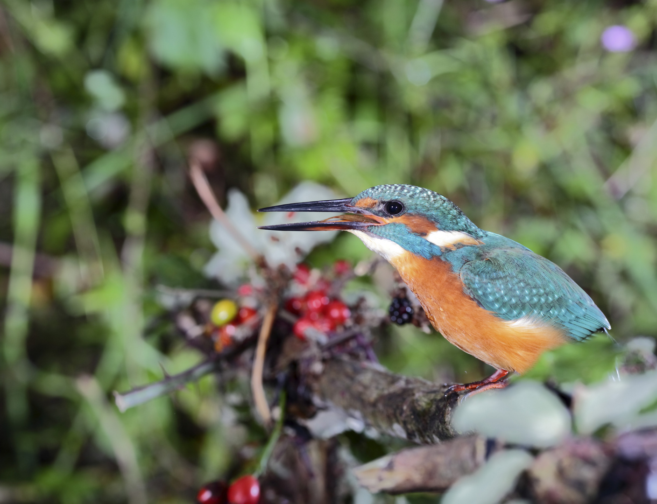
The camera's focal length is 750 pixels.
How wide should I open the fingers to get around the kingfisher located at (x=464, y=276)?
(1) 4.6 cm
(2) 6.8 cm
1
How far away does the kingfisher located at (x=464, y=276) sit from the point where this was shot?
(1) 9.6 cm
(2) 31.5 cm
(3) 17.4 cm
2
